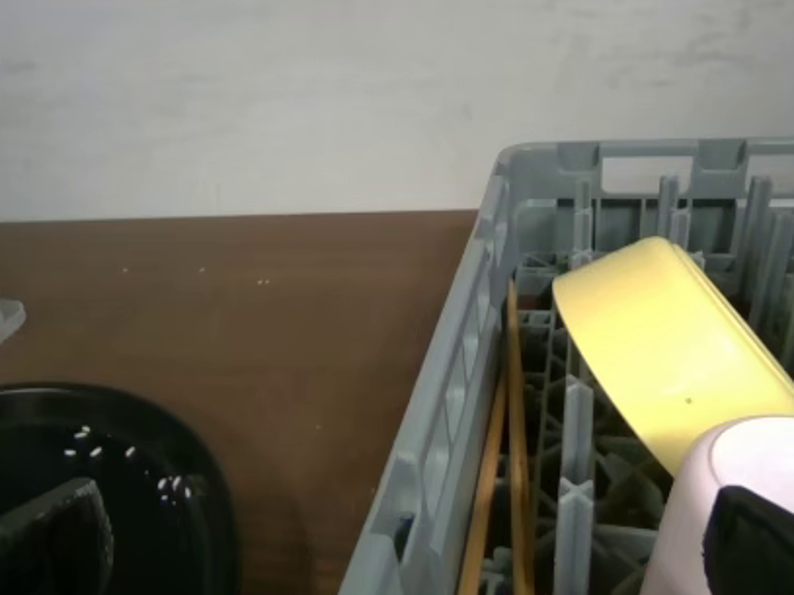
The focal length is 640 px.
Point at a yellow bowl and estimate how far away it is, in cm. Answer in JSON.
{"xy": [689, 373], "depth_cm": 21.3}
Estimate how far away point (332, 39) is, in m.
0.581
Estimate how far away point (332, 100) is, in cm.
60.9
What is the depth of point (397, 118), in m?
0.607
